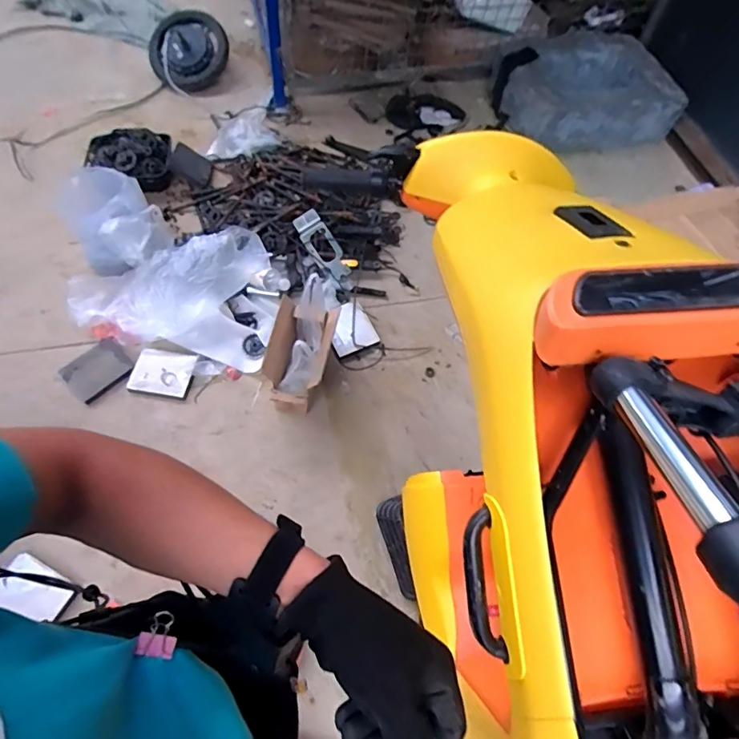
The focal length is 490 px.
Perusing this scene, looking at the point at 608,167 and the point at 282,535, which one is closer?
the point at 282,535

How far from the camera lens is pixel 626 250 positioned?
1.534 ft

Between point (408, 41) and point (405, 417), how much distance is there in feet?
5.644

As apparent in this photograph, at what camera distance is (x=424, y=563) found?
0.948m

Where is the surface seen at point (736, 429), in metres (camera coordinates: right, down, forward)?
(0.319, 0.052, 0.424)

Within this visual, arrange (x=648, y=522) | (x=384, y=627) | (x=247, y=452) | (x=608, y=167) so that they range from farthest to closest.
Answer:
1. (x=608, y=167)
2. (x=247, y=452)
3. (x=648, y=522)
4. (x=384, y=627)

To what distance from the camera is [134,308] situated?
1594 mm

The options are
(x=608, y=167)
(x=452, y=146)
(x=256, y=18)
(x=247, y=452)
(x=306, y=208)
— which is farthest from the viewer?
(x=256, y=18)

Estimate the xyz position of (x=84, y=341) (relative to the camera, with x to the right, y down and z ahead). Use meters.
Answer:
(-0.931, -0.093, 1.596)

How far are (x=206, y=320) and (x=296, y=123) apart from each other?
44.44 inches

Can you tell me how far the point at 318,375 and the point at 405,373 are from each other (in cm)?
38.3

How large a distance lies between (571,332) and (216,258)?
51.62 inches

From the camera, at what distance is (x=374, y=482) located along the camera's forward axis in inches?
55.55

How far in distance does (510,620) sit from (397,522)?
0.851 metres

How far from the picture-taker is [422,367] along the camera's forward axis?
1625 millimetres

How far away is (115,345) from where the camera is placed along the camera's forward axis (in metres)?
1.580

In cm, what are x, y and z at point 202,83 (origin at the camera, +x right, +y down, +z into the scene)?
(-77.9, -133.3, 227.6)

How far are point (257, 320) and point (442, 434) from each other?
723 mm

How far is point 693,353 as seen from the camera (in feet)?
1.413

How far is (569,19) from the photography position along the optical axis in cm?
228.2

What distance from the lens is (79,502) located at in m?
0.335

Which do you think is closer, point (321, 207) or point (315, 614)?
point (315, 614)

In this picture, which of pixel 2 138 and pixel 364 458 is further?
pixel 2 138
